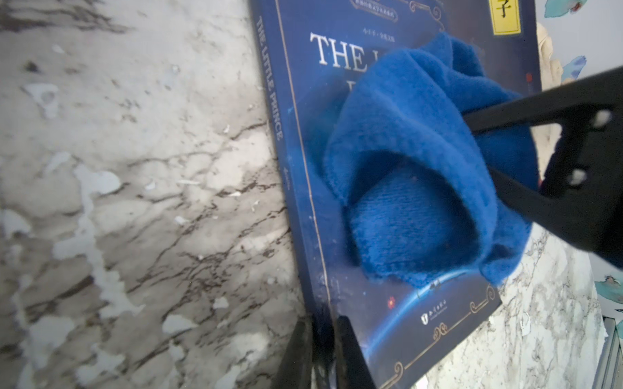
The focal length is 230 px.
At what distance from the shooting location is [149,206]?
2.96 inches

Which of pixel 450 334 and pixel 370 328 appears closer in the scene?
pixel 370 328

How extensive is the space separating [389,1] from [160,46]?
0.124 m

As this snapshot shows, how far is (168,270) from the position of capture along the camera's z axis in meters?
0.076

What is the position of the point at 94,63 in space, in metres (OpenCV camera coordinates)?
(-0.067, -0.038, 0.072)

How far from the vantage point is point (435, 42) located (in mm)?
117

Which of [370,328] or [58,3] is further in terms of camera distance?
[370,328]

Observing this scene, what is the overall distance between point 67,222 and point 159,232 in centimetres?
2.2

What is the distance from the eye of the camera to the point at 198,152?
8.5 centimetres

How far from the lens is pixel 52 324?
62 millimetres

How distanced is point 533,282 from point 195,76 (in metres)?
0.346

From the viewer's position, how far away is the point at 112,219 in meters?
0.070

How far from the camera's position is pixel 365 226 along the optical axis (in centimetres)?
9.6

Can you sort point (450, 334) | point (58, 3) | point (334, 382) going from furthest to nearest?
point (450, 334), point (334, 382), point (58, 3)

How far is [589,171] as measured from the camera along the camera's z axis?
0.264 feet

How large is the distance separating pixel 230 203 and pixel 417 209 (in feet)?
0.239

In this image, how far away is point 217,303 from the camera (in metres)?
0.082

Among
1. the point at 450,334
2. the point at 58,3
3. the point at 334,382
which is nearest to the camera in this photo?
the point at 58,3

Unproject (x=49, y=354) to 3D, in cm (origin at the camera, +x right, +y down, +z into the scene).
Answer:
(-6.8, 3.9, 6.1)

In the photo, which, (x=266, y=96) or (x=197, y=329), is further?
(x=266, y=96)

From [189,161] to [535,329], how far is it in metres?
0.342

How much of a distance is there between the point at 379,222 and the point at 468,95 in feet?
0.250

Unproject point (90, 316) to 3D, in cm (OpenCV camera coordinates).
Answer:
(-6.2, 3.2, 6.6)
